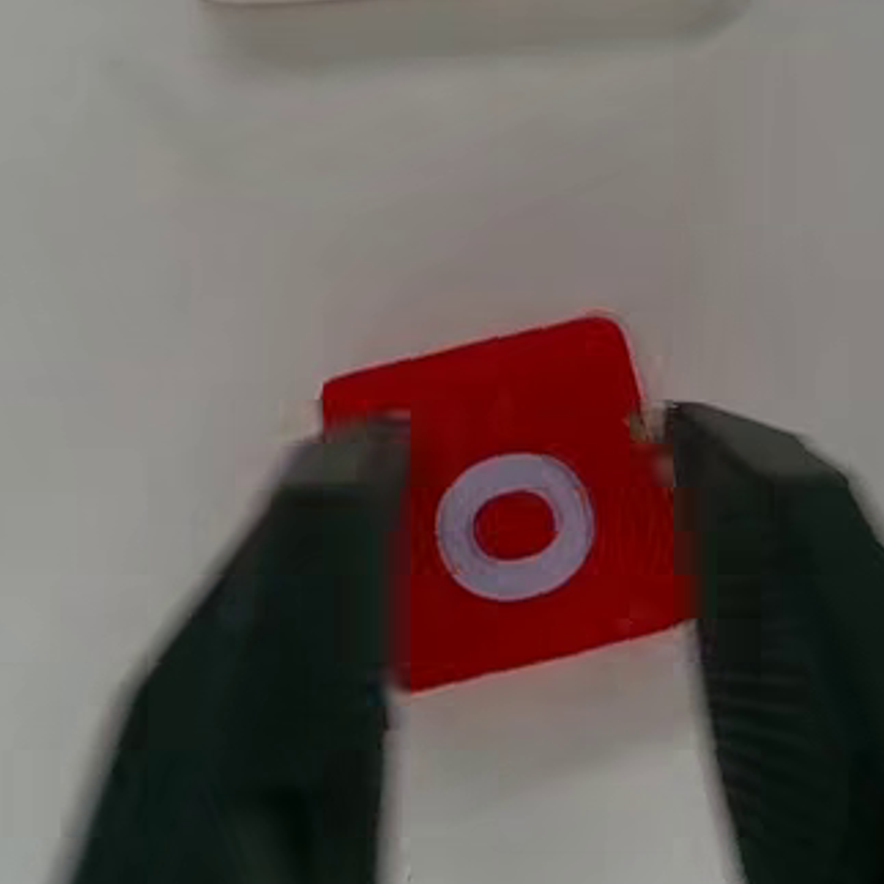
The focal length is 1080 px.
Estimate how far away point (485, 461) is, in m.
0.11
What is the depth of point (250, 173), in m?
0.13
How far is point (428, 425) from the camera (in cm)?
11.1
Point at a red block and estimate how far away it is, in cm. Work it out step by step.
Position in the image: (537, 494)
Edge pixels: (468, 345), (547, 658)
Size in pixels = √((547 − 468)² + (658 − 345)²) = 323 px
Real size ≈ 3.3 cm
Distance from the camera = focal length × real size / size in pixels = 1080 × 3.3 / 323 = 11.0 cm
